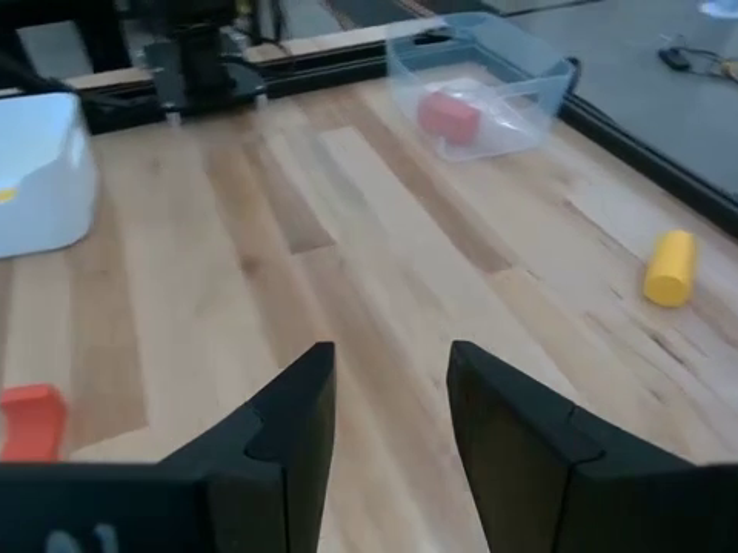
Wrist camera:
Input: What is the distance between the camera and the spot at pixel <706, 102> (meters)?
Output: The depth is 2.657 m.
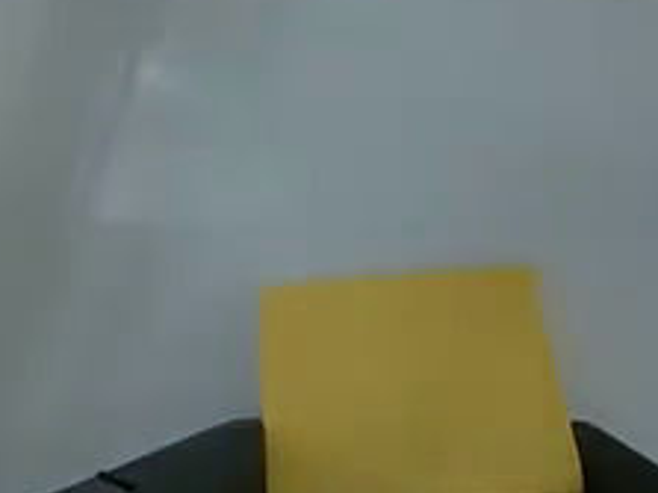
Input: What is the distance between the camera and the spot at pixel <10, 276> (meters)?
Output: The depth is 0.114 m.
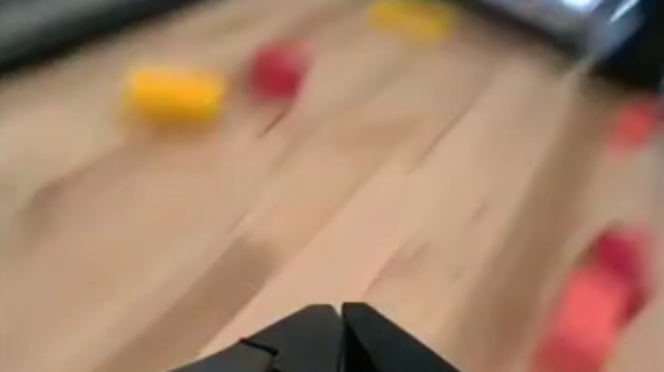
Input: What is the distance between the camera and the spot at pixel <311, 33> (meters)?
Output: The depth is 0.606 m.
